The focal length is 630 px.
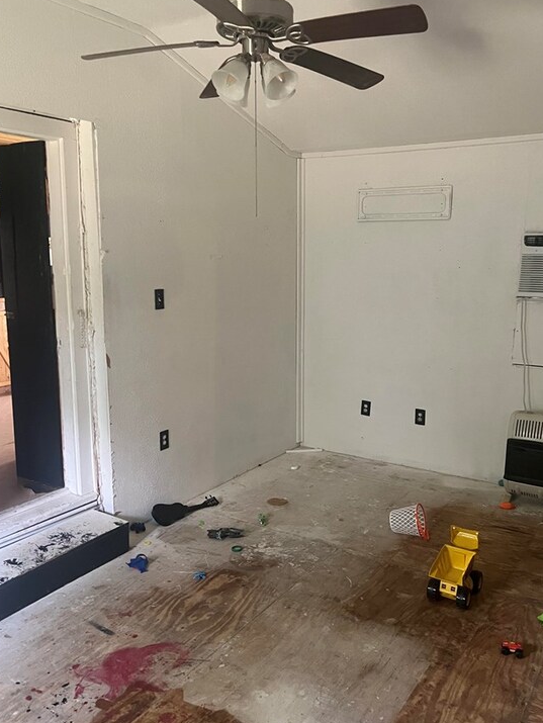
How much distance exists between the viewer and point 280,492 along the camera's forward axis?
3933mm

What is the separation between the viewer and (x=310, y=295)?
4.67 m

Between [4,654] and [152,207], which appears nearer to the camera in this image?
[4,654]

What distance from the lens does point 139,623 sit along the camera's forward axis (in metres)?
2.54

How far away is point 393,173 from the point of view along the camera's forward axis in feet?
13.9

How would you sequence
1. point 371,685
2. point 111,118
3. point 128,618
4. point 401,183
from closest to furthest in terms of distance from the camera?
point 371,685 → point 128,618 → point 111,118 → point 401,183

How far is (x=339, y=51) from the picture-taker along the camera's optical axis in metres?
3.05

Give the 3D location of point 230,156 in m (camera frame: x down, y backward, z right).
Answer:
(-1.24, -3.86, -0.25)

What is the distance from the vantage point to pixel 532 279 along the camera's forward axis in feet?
12.6

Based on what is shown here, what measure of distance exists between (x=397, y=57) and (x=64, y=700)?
10.1 ft

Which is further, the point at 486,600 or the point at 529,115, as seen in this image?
the point at 529,115

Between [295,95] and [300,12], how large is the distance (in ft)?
2.95

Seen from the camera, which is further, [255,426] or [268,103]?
[255,426]

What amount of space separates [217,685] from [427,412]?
2590mm

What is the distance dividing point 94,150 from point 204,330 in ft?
3.93

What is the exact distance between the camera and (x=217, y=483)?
4.05 meters

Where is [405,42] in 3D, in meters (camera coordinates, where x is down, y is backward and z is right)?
(-1.47, -2.94, 0.62)

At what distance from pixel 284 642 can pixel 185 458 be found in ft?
5.03

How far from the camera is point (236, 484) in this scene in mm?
4077

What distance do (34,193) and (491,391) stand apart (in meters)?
2.93

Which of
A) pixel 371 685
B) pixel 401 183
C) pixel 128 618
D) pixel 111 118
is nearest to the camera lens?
pixel 371 685

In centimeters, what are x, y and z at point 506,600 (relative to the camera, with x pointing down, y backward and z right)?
(102, -270, 101)

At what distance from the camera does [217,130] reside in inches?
147
